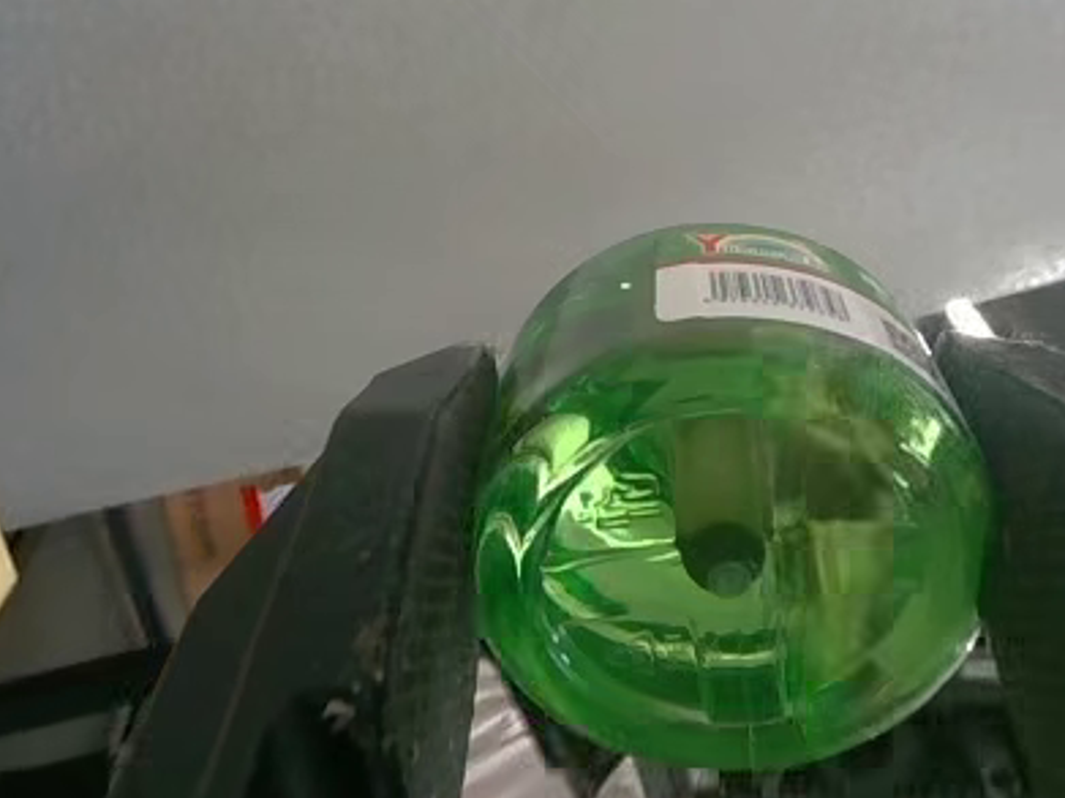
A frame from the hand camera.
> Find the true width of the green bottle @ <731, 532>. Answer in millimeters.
approx. 40 mm
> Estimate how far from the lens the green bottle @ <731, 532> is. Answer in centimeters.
approx. 8.6 cm
